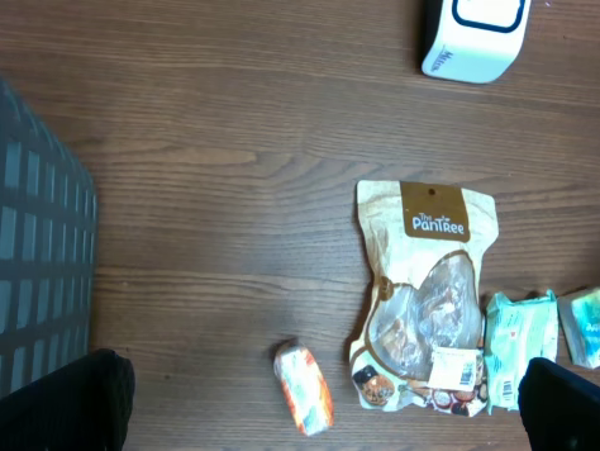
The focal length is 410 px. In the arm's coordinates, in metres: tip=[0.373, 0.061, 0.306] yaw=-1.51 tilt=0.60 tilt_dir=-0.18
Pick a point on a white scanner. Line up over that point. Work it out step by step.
White scanner: at (475, 27)
Going straight down, the gripper lands at: (269, 303)
Error right in the picture ≈ 0.188 m
Error up in the picture ≈ 0.266 m
Picture right, in the arm's axes = (cos(yaw), sin(yaw)) = (cos(-1.51), sin(-1.51)) = (0.061, -0.998)
Picture up, in the arm's axes = (-sin(yaw), cos(yaw)) = (0.998, 0.061)
Move = error right × picture right + error up × picture up = 0.188 × (0.061, -0.998) + 0.266 × (0.998, 0.061) = (0.277, -0.171) m
Goal = tip + move = (0.373, 0.061) + (0.277, -0.171) = (0.650, -0.110) m
Length of the move = √(0.277² + (-0.171)²) = 0.326 m
Lined up already (within 0.02 m)? 0.326 ≥ 0.02, so no
